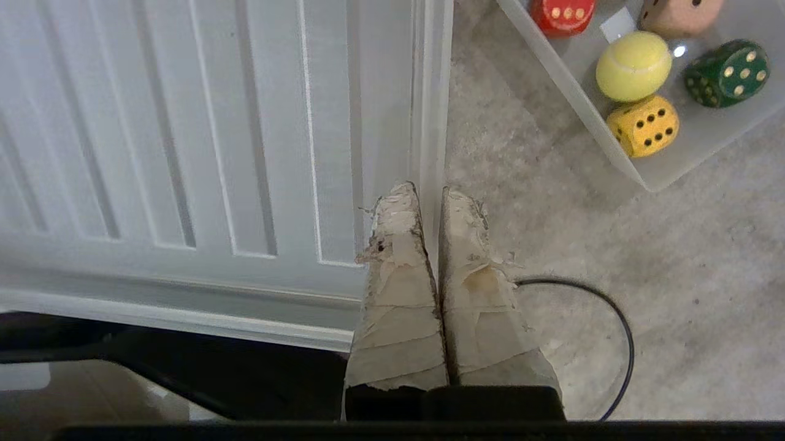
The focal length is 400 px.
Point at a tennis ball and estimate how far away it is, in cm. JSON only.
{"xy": [633, 65], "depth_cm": 36.8}
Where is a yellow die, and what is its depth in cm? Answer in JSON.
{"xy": [644, 121], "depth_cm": 38.7}
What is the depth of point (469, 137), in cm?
44.9
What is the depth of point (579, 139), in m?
0.443
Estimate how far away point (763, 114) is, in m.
0.363
